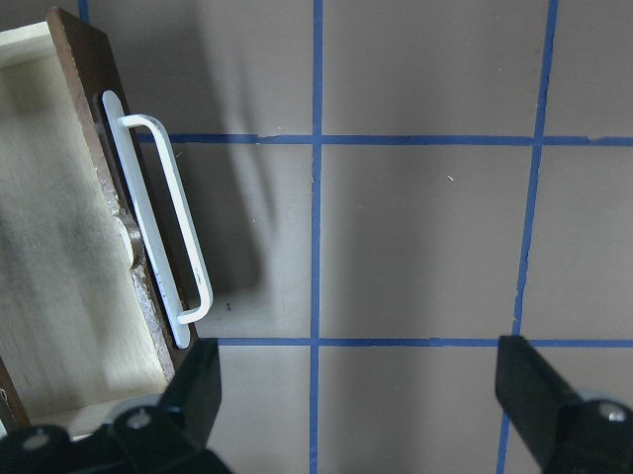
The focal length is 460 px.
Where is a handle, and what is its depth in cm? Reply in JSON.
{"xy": [120, 122], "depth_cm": 35.6}
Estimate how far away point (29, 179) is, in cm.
44.2
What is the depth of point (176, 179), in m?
0.393
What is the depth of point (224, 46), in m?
0.472
